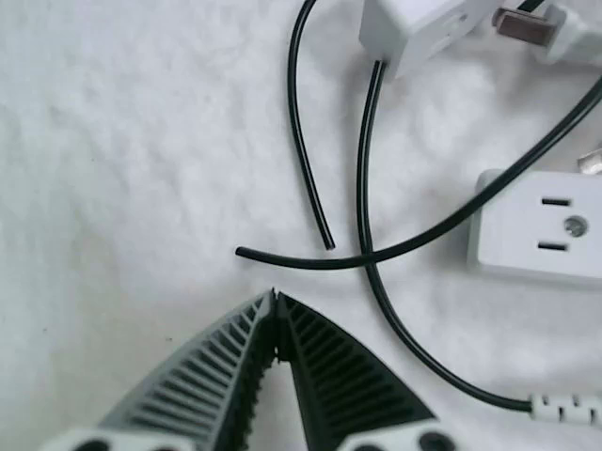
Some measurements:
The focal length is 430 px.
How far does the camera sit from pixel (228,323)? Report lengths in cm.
About 11.2 cm from the camera.
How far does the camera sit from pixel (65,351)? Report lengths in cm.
About 14.2 cm from the camera.
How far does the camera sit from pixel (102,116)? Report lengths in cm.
About 14.7 cm from the camera.
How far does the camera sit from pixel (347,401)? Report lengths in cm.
About 9.1 cm from the camera.
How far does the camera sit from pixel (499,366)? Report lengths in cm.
About 11.9 cm from the camera.
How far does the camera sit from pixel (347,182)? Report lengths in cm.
About 12.9 cm from the camera.
